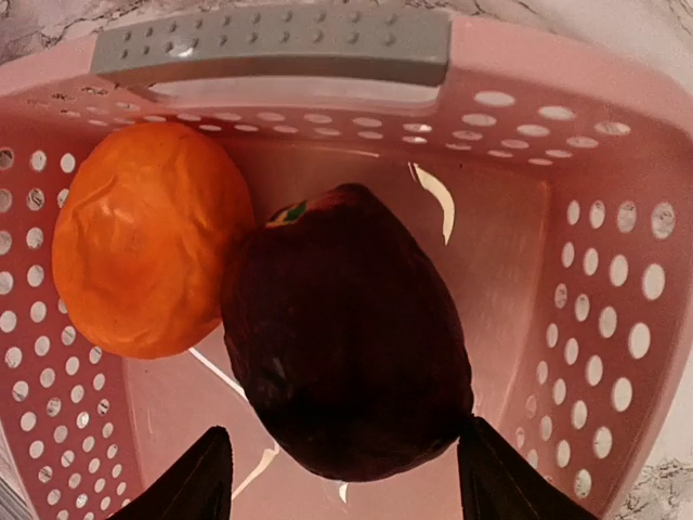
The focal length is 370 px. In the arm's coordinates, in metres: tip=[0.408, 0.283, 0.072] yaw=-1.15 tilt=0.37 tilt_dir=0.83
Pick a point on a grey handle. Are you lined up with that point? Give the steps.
Grey handle: at (272, 43)
Where the gripper would land: (341, 446)
Gap right in the picture ≈ -0.008 m
Gap up in the picture ≈ 0.095 m
Picture right, in the arm's axes = (cos(yaw), sin(yaw)) = (cos(-1.15), sin(-1.15)) = (0.408, -0.913)
Picture up, in the arm's axes = (-sin(yaw), cos(yaw)) = (0.913, 0.408)
Move = gap right × picture right + gap up × picture up = -0.008 × (0.408, -0.913) + 0.095 × (0.913, 0.408) = (0.083, 0.046) m
Target = tip + move = (0.408, 0.283) + (0.083, 0.046) = (0.491, 0.329) m
Distance to move = √(0.083² + 0.046²) = 0.095 m
Lined up (within 0.02 m)? 0.095 ≥ 0.02, so no
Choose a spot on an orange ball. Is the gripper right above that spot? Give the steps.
Orange ball: at (146, 238)
Where the gripper would land: (341, 446)
Gap right in the picture ≈ -0.058 m
Gap up in the picture ≈ 0.057 m
Picture right, in the arm's axes = (cos(yaw), sin(yaw)) = (cos(-1.15), sin(-1.15)) = (0.408, -0.913)
Picture up, in the arm's axes = (-sin(yaw), cos(yaw)) = (0.913, 0.408)
Move = gap right × picture right + gap up × picture up = -0.058 × (0.408, -0.913) + 0.057 × (0.913, 0.408) = (0.028, 0.076) m
Target = tip + move = (0.408, 0.283) + (0.028, 0.076) = (0.436, 0.359) m
Distance to move = √(0.028² + 0.076²) = 0.081 m
Lined up (within 0.02 m)? 0.081 ≥ 0.02, so no
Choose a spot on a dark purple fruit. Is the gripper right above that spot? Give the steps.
Dark purple fruit: at (347, 336)
Where the gripper would land: (341, 446)
Gap right in the picture ≈ 0.004 m
Gap up in the picture ≈ 0.038 m
Picture right, in the arm's axes = (cos(yaw), sin(yaw)) = (cos(-1.15), sin(-1.15)) = (0.408, -0.913)
Picture up, in the arm's axes = (-sin(yaw), cos(yaw)) = (0.913, 0.408)
Move = gap right × picture right + gap up × picture up = 0.004 × (0.408, -0.913) + 0.038 × (0.913, 0.408) = (0.036, 0.012) m
Target = tip + move = (0.408, 0.283) + (0.036, 0.012) = (0.444, 0.295) m
Distance to move = √(0.036² + 0.012²) = 0.038 m
Lined up (within 0.02 m)? 0.038 ≥ 0.02, so no
